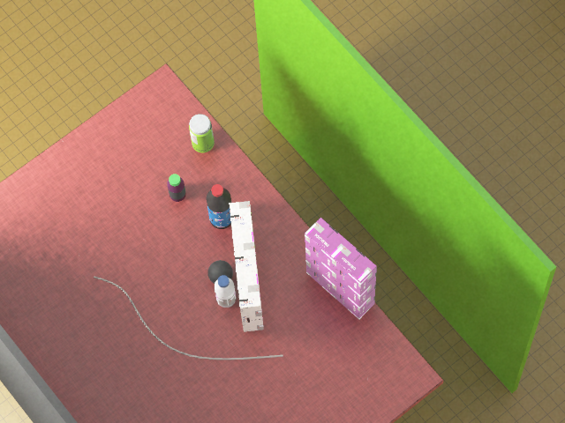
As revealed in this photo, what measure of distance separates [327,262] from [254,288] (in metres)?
0.195

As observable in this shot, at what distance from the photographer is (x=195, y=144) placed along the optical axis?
497.9 centimetres

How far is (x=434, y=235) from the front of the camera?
5.191m

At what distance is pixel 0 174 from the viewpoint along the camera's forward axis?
19.265ft

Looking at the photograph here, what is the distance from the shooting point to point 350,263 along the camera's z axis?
457.9 cm

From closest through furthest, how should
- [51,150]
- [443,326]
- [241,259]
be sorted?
[241,259] → [51,150] → [443,326]

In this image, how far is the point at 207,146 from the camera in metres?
4.987

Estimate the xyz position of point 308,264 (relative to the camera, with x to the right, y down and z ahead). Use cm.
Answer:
(6.8, 14.0, 480.8)

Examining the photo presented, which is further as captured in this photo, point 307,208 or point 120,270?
point 307,208

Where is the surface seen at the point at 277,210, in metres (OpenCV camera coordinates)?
(-0.013, -0.004, 4.952)

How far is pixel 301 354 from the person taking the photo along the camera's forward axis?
15.743 ft

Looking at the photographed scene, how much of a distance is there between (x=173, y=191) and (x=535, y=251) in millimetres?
988

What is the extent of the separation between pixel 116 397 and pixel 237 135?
4.514ft

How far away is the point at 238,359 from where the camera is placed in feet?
15.729

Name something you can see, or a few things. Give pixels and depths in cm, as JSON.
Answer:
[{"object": "ball", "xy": [219, 270], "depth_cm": 482.1}]

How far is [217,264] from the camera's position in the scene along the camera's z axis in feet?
15.845

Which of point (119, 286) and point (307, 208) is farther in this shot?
point (307, 208)

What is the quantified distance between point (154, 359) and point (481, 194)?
953 millimetres
